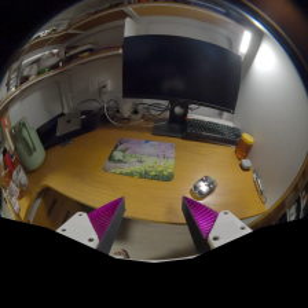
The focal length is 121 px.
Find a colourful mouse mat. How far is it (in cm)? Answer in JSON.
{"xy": [142, 158], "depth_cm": 47.6}
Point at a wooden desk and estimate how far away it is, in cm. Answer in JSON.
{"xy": [83, 162], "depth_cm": 44.3}
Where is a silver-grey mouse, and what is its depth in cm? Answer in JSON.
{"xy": [204, 184], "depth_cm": 35.6}
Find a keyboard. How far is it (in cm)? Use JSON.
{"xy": [206, 132], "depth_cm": 56.2}
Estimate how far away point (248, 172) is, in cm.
43.1
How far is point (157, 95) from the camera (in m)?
0.50
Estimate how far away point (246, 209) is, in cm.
29.6
